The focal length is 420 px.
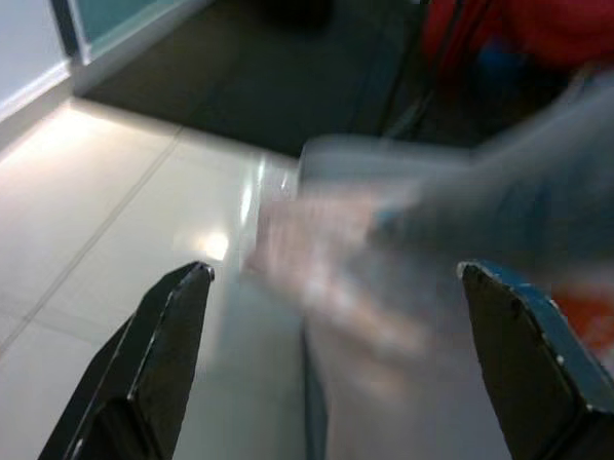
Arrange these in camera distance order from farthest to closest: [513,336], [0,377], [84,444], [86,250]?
[86,250] > [0,377] > [513,336] > [84,444]

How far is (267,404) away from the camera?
794mm

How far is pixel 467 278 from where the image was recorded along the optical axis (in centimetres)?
10.6

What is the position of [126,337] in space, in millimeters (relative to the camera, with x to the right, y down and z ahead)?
(-32, 19, 75)

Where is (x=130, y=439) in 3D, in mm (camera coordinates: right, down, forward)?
(-30, 36, 71)

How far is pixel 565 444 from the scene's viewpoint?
0.068 meters

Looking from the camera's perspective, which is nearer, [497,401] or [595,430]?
[595,430]

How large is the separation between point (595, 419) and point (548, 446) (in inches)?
0.46

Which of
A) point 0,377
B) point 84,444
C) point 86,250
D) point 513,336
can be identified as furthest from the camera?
point 86,250

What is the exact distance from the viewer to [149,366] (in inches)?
2.82

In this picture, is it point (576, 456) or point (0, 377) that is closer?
point (576, 456)

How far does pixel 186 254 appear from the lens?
96.8 cm

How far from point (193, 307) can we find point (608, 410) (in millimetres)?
80

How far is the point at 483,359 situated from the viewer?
0.315 ft

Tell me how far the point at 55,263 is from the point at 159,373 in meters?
0.986

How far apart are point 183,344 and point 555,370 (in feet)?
0.234

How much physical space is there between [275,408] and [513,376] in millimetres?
781

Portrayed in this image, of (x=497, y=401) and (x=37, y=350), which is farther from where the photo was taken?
(x=37, y=350)

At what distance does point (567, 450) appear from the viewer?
0.223ft

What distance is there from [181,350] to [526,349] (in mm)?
69

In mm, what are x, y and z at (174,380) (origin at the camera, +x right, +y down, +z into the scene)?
(-26, 30, 83)

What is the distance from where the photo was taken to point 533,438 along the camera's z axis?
0.075 m

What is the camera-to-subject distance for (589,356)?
0.235ft
